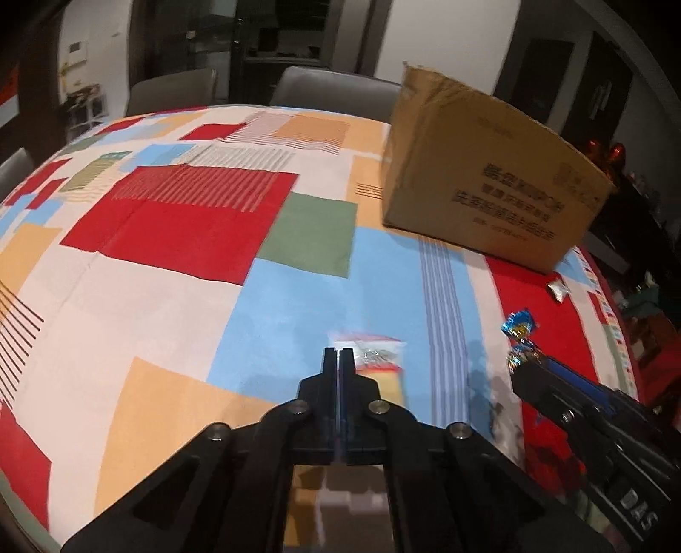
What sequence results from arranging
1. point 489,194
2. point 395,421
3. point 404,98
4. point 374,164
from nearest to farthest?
1. point 395,421
2. point 489,194
3. point 404,98
4. point 374,164

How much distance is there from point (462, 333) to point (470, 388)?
0.144ft

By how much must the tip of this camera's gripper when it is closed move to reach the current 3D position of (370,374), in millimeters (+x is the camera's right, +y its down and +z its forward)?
(20, 16, 19)

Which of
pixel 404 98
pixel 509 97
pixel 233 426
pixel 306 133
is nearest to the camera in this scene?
pixel 233 426

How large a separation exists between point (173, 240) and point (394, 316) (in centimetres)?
19.0

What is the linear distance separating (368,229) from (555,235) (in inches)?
8.18

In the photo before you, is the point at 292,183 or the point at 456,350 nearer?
the point at 456,350

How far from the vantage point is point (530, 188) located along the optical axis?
17.6 cm

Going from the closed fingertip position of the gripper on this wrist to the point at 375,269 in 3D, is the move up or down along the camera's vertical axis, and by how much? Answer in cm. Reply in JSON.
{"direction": "up", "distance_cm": 5.0}

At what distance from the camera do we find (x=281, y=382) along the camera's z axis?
138 mm

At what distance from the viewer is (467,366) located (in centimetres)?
16.3

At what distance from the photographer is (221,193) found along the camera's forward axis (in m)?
0.241

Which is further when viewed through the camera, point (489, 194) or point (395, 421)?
point (489, 194)

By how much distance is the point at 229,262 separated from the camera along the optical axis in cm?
18.5

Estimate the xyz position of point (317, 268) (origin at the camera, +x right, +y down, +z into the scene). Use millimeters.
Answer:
(-15, -16, 196)

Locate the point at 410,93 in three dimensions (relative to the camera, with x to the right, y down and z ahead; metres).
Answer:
(0.068, -0.180, 0.185)

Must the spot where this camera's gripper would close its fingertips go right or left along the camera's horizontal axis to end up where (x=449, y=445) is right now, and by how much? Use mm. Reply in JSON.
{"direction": "right", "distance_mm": 31}

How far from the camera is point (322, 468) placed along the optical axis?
11.2 centimetres

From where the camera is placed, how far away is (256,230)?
0.697 ft

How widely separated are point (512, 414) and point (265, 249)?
227 mm

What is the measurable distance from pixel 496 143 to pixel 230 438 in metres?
0.241

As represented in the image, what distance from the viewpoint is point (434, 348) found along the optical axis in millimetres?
169

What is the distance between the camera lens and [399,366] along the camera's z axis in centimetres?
15.6

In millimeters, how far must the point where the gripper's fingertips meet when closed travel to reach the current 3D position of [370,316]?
54

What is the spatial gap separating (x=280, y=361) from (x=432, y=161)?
18.4 cm

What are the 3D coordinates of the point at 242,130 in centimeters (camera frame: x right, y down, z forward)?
(-16.5, -27.6, 37.4)

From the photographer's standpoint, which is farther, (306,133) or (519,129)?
(306,133)
